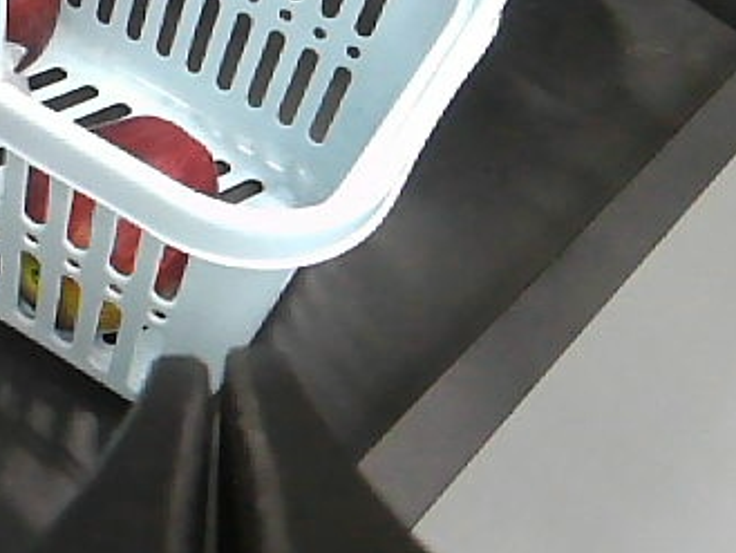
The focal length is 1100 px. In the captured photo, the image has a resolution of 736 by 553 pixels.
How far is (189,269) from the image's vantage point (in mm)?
326

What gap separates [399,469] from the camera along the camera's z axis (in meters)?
0.384

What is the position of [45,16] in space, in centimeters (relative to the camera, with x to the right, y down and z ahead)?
(-13.6, -10.9, 45.1)

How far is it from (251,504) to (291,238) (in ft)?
0.679

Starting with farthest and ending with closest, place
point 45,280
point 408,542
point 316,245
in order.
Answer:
point 45,280
point 316,245
point 408,542

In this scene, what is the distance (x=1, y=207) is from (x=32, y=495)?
10.6cm

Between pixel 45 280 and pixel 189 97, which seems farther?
pixel 189 97

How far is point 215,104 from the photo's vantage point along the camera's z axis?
0.491 m

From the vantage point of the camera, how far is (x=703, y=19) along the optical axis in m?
0.683

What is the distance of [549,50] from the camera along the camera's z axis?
0.627m

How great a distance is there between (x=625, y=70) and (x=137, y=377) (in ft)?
1.211

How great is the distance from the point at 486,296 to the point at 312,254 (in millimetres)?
226

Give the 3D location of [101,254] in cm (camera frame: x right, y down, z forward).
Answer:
(-8.3, -0.6, 34.0)

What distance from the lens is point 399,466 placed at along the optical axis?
0.385 metres

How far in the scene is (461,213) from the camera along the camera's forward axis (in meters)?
0.538

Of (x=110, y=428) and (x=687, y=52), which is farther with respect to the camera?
(x=687, y=52)

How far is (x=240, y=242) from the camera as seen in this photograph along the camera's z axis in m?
0.291

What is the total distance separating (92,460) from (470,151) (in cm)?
25.7

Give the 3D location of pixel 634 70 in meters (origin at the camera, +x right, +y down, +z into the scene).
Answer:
(0.146, -0.115, 0.639)

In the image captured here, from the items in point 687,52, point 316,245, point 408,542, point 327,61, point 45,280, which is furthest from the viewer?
point 687,52

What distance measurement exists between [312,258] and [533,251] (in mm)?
257

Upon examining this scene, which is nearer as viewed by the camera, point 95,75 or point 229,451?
point 229,451

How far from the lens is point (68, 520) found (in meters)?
0.084
